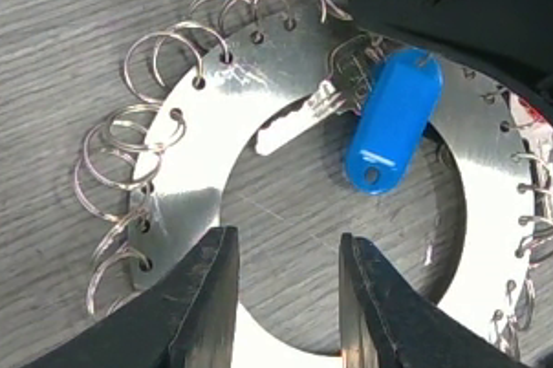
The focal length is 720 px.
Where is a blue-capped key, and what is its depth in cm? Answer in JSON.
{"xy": [398, 108], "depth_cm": 22.9}
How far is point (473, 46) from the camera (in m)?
0.18
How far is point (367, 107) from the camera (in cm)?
23.1
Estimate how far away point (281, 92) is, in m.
0.23
